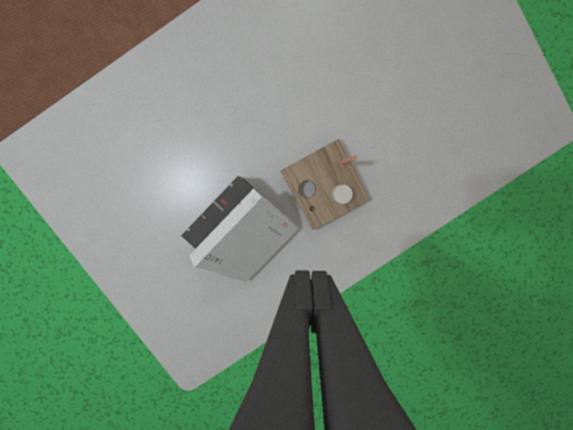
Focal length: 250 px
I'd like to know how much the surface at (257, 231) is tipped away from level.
Roughly 47°.
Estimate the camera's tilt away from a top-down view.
Roughly 6°.
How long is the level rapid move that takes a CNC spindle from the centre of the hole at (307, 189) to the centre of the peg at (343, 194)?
Roughly 40 millimetres.
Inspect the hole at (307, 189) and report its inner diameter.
Roughly 22 millimetres.
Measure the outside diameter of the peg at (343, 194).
Roughly 21 millimetres.
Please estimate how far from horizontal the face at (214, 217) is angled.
Roughly 0°.
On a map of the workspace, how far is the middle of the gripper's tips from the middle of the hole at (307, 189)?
Roughly 44 millimetres.
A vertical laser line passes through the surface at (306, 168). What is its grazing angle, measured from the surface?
Roughly 90°.
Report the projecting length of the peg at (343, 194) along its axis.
Roughly 11 millimetres.
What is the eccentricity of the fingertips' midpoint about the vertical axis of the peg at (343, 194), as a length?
Roughly 70 millimetres.
